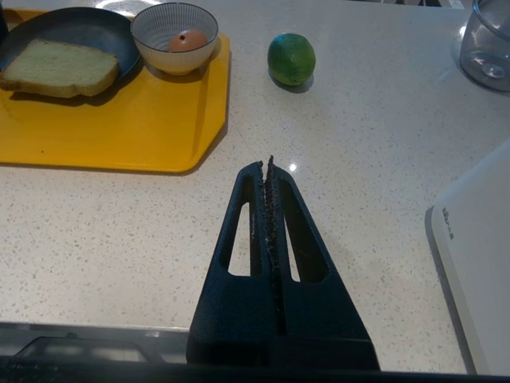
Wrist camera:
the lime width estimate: 6.6 cm
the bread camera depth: 44.8 cm
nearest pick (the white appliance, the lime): the white appliance
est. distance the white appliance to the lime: 31.8 cm
